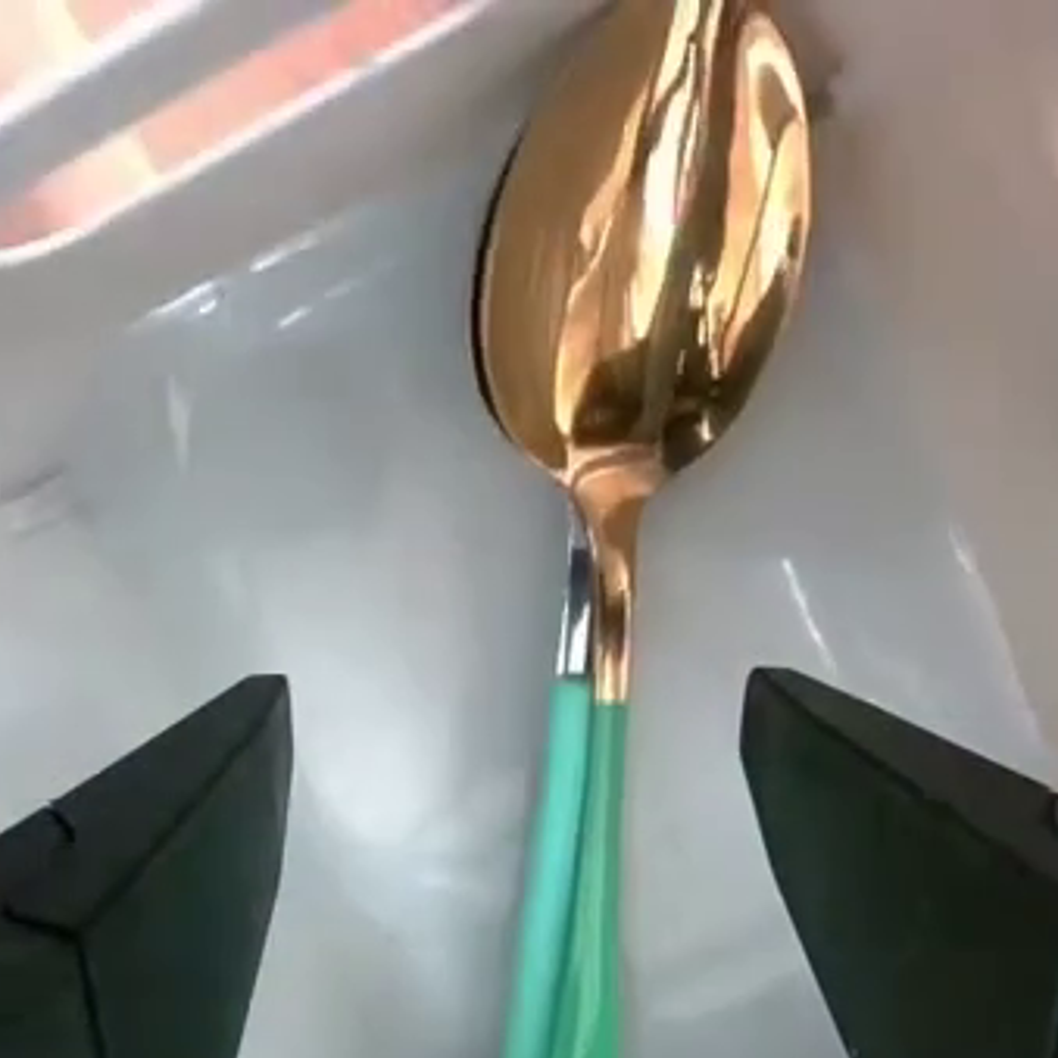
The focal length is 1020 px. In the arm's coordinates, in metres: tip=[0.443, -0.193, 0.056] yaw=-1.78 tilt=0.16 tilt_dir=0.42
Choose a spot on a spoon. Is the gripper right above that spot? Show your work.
Spoon: pixel (622, 372)
Where the gripper would land: (543, 594)
Offset right in the picture: about 0.010 m
Offset up in the picture: about 0.037 m
Picture right, in the arm's axes = (cos(yaw), sin(yaw)) = (cos(-1.78), sin(-1.78)) = (-0.208, -0.978)
Picture up, in the arm's axes = (-sin(yaw), cos(yaw)) = (0.978, -0.208)
Move = offset right * picture right + offset up * picture up = 0.010 * (-0.208, -0.978) + 0.037 * (0.978, -0.208) = (0.034, -0.017) m
New position = tip + move = (0.443, -0.193) + (0.034, -0.017) = (0.477, -0.210) m
Distance to move = sqrt(0.034^2 + (-0.017)^2) = 0.038 m
Lined up (within 0.02 m)? 0.038 >= 0.02, so no
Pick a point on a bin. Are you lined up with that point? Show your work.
Bin: pixel (201, 469)
Where the gripper would land: (543, 594)
Offset right in the picture: about -0.053 m
Offset up in the picture: about 0.019 m
Picture right, in the arm's axes = (cos(yaw), sin(yaw)) = (cos(-1.78), sin(-1.78)) = (-0.208, -0.978)
Picture up, in the arm's axes = (-sin(yaw), cos(yaw)) = (0.978, -0.208)
Move = offset right * picture right + offset up * picture up = -0.053 * (-0.208, -0.978) + 0.019 * (0.978, -0.208) = (0.030, 0.048) m
New position = tip + move = (0.443, -0.193) + (0.030, 0.048) = (0.473, -0.145) m
Distance to move = sqrt(0.030^2 + 0.048^2) = 0.057 m
Lined up (within 0.02 m)? 0.057 >= 0.02, so no
